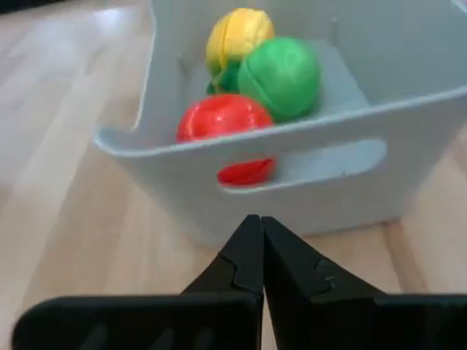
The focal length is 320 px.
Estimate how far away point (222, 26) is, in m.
0.20
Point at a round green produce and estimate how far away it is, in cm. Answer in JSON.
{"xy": [278, 78], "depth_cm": 17.3}
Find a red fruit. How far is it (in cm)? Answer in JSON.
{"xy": [227, 115], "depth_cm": 16.1}
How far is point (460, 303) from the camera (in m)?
0.04
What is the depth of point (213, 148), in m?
0.10
